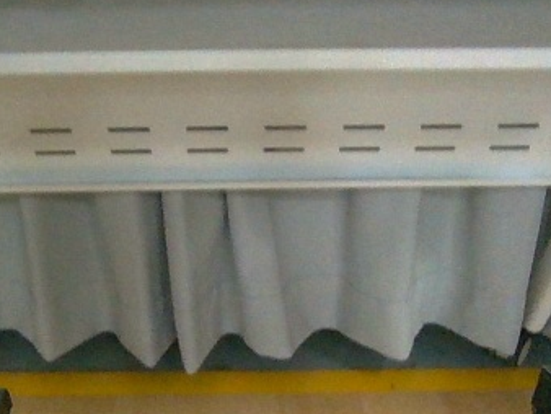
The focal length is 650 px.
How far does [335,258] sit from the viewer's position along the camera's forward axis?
3.106ft

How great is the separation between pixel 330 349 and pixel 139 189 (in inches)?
15.95

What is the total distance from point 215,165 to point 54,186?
20.3 cm

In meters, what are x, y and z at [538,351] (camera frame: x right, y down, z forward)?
(0.397, 0.221, 1.027)

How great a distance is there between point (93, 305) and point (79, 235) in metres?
0.117

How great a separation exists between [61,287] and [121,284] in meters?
0.087

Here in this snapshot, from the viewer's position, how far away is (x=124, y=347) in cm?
96.7

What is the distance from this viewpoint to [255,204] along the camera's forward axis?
0.839m

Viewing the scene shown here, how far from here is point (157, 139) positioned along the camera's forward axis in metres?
0.767

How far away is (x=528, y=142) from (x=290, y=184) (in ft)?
0.937

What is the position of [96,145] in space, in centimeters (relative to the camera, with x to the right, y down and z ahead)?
(-21.3, -7.3, 76.1)

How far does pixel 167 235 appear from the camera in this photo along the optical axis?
2.758 ft

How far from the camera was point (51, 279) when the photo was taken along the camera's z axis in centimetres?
86.0

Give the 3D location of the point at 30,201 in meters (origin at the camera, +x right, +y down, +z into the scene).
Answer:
(-0.316, -0.008, 0.808)

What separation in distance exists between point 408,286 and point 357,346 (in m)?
0.159

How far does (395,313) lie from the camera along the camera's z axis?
0.903 m

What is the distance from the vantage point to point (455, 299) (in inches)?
37.64

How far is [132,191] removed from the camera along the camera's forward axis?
799mm
